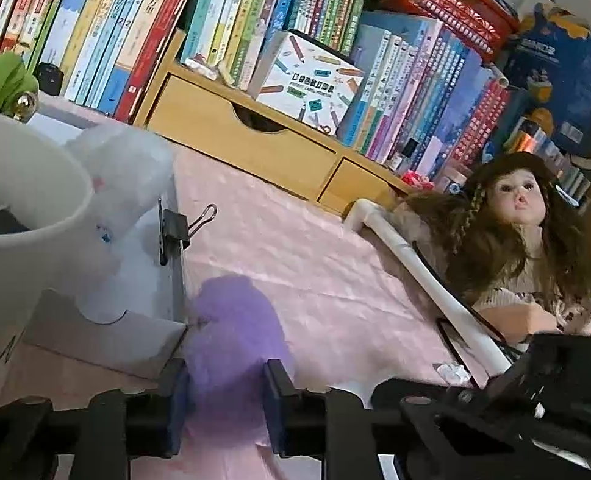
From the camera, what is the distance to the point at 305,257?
41.1 centimetres

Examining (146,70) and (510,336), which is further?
(146,70)

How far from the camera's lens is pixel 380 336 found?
35.7cm

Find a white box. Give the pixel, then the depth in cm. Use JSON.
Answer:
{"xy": [135, 296], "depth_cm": 21.1}

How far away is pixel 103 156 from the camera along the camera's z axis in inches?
8.60

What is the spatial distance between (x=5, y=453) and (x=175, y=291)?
16.4 cm

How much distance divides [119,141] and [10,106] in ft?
0.21

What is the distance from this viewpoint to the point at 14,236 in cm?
7.8

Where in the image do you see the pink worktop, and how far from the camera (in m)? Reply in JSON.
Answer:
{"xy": [312, 267], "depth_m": 0.401}

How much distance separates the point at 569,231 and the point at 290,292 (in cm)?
32.3

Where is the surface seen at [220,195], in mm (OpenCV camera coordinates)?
(-72, -43, 436)

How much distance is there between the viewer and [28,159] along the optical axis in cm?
11.7

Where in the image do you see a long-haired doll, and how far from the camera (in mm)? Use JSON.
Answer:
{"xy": [518, 248], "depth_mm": 426}

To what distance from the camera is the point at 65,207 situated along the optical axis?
0.362ft

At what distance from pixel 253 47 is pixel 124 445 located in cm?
55.9

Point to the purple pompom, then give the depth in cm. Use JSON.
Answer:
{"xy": [235, 338], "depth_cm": 14.8}

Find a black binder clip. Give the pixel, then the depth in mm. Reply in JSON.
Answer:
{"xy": [180, 234], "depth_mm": 245}

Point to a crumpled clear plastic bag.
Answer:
(122,180)

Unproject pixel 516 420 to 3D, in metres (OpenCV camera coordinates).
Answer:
(0.066, 0.051, 0.114)

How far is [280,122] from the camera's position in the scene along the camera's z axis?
54.0 centimetres

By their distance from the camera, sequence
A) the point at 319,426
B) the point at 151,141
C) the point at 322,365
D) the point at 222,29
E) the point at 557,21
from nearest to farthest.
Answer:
the point at 319,426 < the point at 151,141 < the point at 322,365 < the point at 222,29 < the point at 557,21

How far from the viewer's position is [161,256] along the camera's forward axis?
246mm

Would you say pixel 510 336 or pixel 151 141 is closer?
pixel 151 141
